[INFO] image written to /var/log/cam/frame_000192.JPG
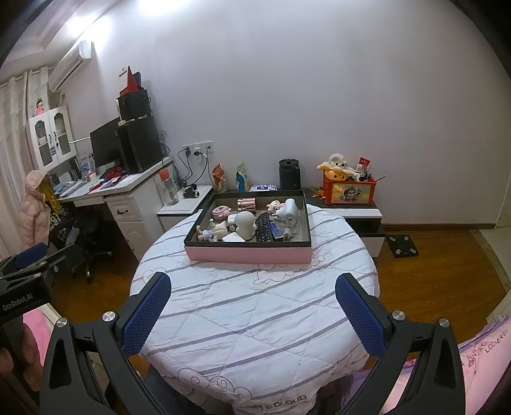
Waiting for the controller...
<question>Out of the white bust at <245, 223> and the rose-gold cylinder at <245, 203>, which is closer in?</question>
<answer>The white bust.</answer>
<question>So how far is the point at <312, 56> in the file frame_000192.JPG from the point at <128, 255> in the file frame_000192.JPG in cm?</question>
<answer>223 cm.</answer>
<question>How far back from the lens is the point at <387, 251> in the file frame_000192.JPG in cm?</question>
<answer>126 cm.</answer>
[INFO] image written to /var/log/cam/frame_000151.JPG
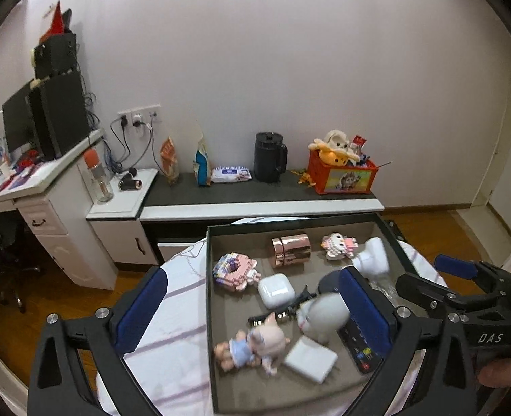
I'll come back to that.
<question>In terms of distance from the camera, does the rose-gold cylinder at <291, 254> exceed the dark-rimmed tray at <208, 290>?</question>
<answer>Yes.</answer>
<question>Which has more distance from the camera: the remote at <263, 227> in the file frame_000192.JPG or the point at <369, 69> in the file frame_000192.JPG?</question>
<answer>The point at <369, 69> in the file frame_000192.JPG.</answer>
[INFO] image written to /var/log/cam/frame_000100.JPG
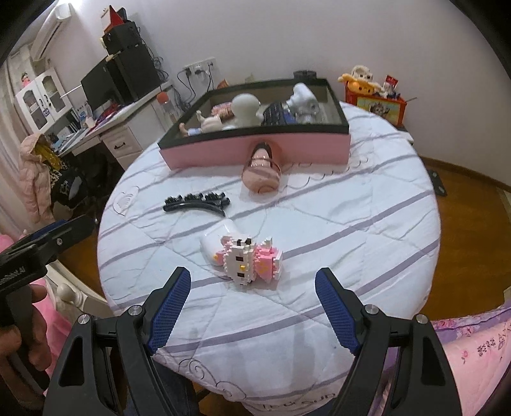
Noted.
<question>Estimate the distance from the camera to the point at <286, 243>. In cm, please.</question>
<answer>19 cm.</answer>
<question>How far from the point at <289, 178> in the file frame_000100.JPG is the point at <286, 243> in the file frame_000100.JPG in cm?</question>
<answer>9 cm.</answer>
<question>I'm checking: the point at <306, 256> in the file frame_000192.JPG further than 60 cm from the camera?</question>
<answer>No.</answer>
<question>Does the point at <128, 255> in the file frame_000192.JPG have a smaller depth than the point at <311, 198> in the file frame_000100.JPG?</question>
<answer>No.</answer>
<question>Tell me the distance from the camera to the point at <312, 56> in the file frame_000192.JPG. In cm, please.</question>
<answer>89 cm.</answer>
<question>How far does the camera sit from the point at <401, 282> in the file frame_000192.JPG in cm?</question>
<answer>100 cm.</answer>
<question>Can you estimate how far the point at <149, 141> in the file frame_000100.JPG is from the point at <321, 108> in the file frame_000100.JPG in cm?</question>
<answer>107 cm.</answer>
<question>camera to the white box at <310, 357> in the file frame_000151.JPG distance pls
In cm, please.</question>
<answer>18 cm.</answer>
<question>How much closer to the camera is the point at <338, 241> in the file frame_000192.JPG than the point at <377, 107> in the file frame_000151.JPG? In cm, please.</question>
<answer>51 cm.</answer>
